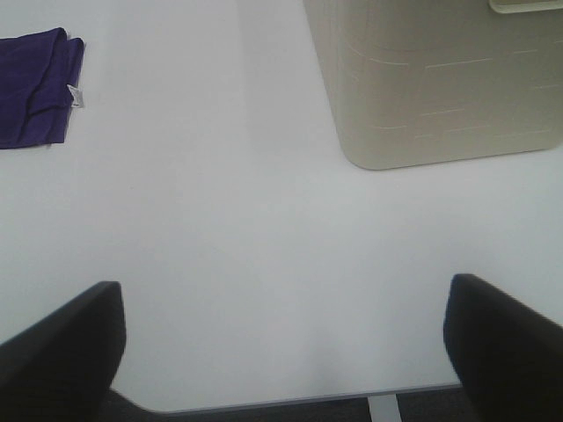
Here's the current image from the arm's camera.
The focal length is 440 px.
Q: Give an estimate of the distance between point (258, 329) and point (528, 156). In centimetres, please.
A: The distance separating point (258, 329) and point (528, 156) is roughly 29.8 cm.
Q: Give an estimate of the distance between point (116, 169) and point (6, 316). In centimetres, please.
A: The distance separating point (116, 169) and point (6, 316) is roughly 15.5 cm.
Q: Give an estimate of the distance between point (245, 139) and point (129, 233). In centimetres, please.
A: The distance separating point (245, 139) and point (129, 233) is roughly 14.4 cm.
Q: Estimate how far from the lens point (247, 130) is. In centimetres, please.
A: The camera depth at point (247, 130) is 45.0 cm.
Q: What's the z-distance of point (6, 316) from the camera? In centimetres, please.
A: Point (6, 316) appears at a camera distance of 35.2 cm.
